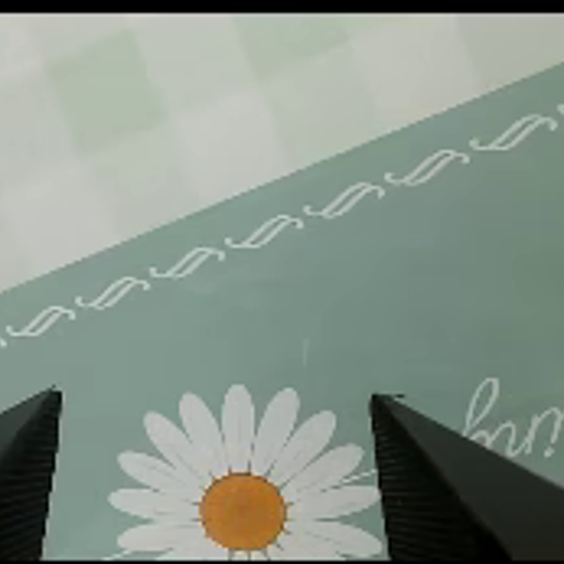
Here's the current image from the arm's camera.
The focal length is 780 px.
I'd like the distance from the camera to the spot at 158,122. Roughly 31.4cm from the viewpoint.
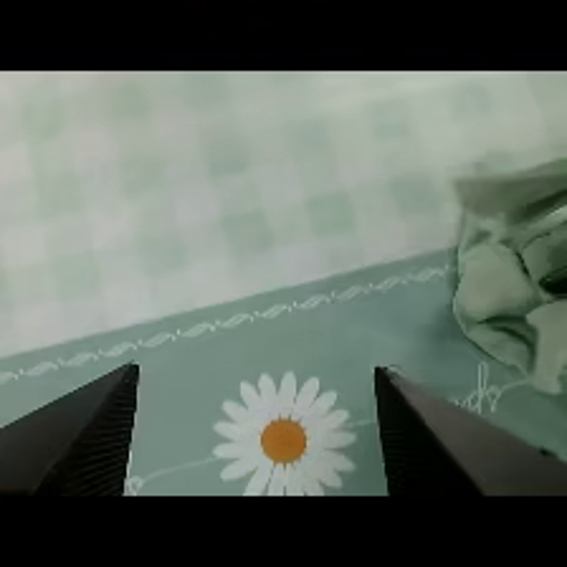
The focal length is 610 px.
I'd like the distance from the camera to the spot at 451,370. Roughly 51.4cm from the viewpoint.
